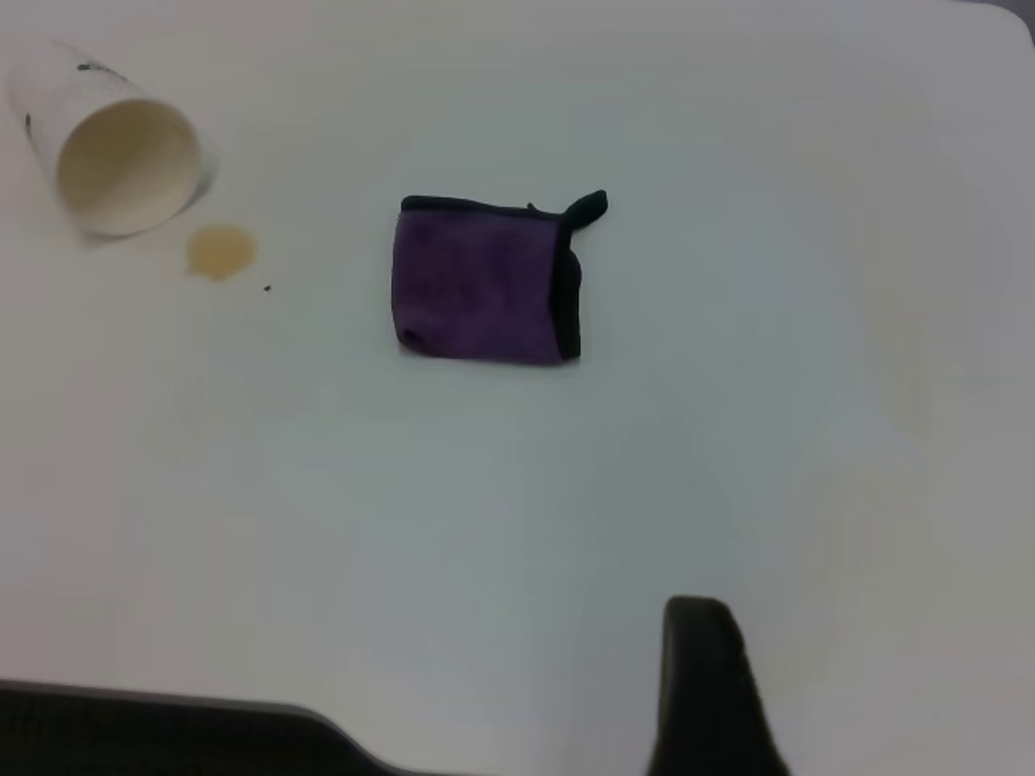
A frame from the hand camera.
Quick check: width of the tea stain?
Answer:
around 41 millimeters
